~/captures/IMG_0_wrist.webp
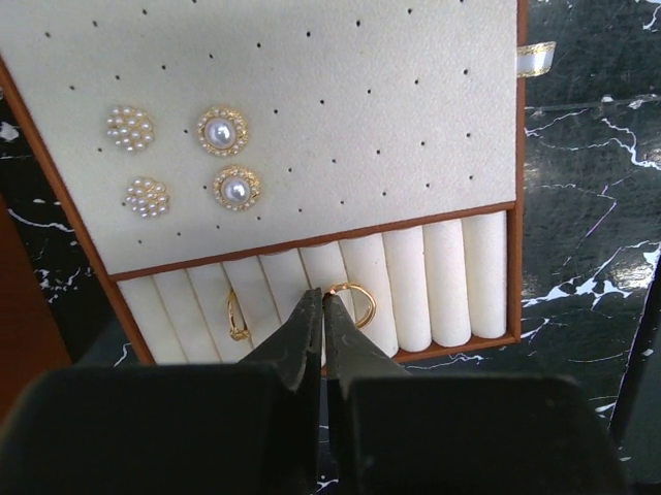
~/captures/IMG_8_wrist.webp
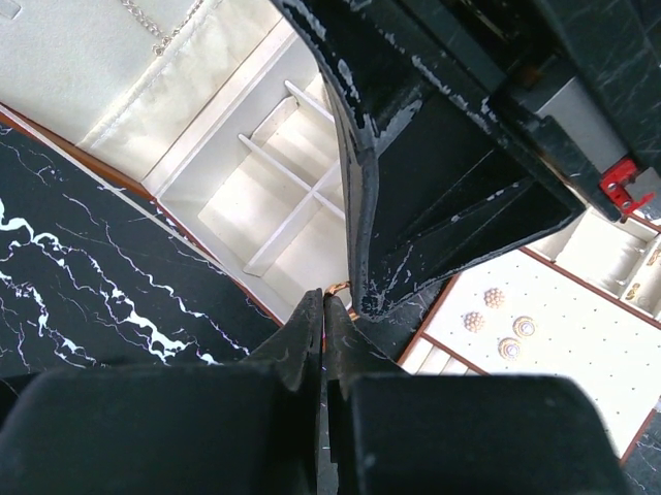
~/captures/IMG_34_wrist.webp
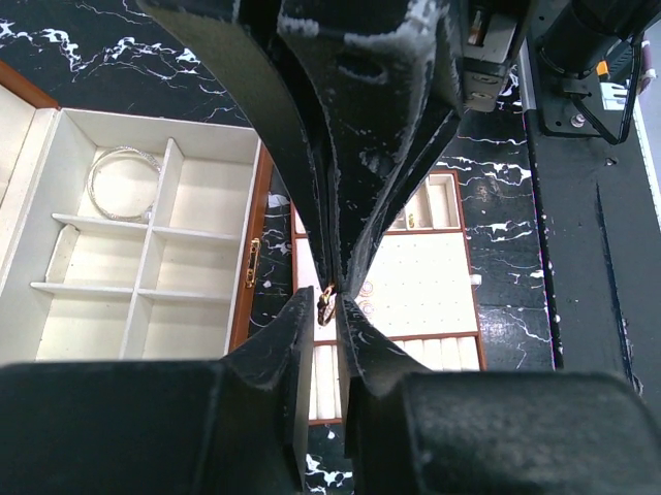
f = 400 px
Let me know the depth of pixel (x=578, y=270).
15.0 in.

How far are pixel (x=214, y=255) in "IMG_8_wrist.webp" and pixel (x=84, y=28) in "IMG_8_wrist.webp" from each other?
6.1 in.

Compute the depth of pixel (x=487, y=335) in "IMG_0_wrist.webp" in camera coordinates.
6.5 in.

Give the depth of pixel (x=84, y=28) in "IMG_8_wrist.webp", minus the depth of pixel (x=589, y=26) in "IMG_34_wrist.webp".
-5.9 in.

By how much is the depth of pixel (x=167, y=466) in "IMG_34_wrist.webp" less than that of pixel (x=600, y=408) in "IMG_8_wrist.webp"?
9.4 in.

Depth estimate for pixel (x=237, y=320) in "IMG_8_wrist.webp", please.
13.6 in.

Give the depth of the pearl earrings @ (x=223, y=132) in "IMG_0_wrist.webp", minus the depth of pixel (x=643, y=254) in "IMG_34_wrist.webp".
-10.3 in.

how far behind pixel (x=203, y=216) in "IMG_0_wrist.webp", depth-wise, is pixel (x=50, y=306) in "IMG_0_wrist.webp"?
1.6 in.

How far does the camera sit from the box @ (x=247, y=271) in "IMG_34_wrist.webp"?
11.8 in.

